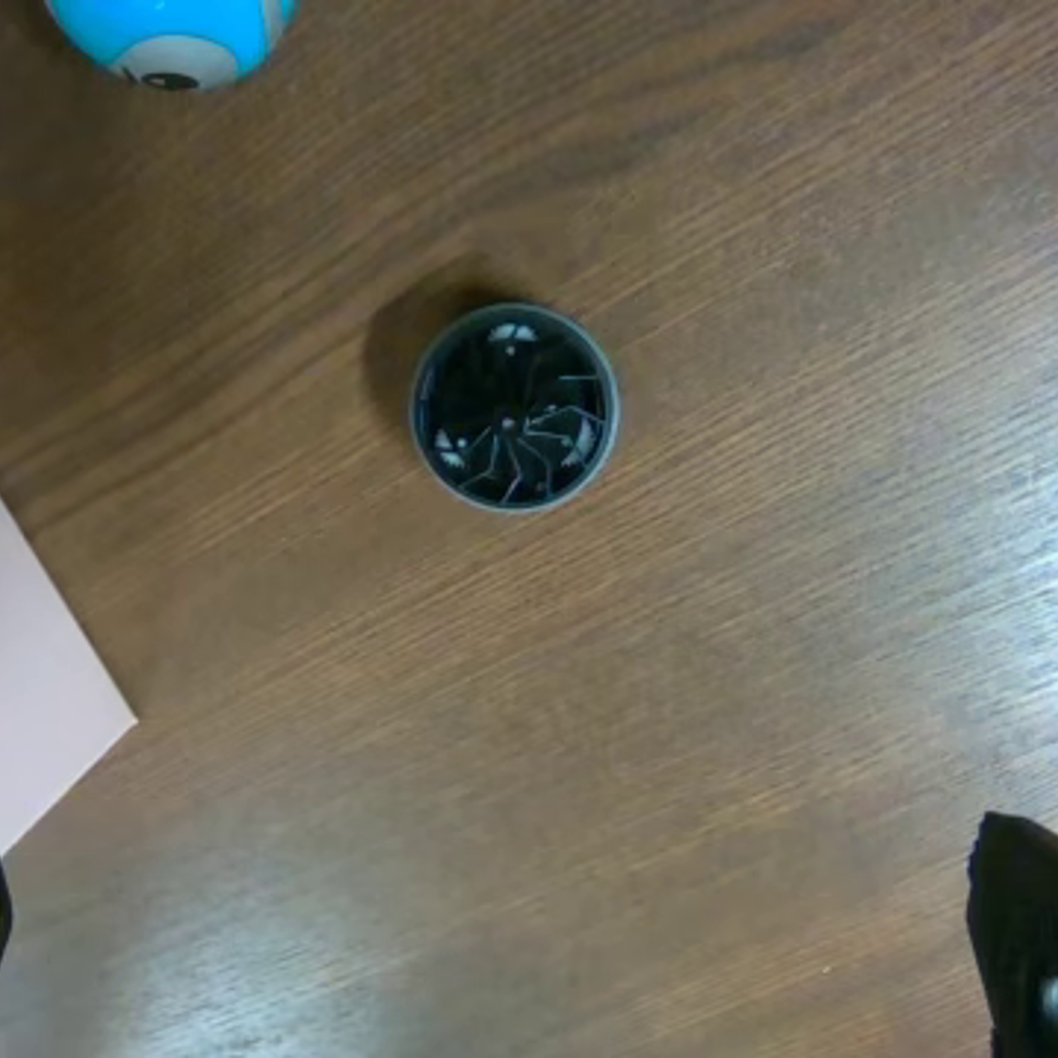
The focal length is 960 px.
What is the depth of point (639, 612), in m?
0.272
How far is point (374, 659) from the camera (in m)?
0.288
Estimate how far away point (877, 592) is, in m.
0.261
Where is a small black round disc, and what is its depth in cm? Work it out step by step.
Location: (515, 407)
Endpoints: (515, 304), (515, 512)
Span in the image = 512 - 304 = 208 px
True span ~ 5.2 cm
Distance = focal length * true span / span in the image = 960 * 5.2 / 208 = 24.0 cm
